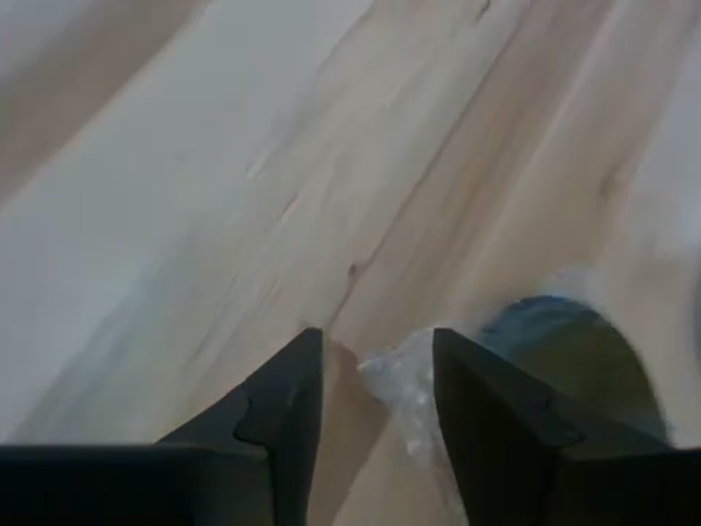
Which of these is closer to the viewer: the point at (162, 385) or the disc @ (558, 351)? point at (162, 385)
Could you estimate how much farther the point at (589, 288) is from the camera than the point at (504, 373) in centimeters? Digits only. 10.2
Depth reading at the point at (75, 86) in centimeters? Digits only. 14.7
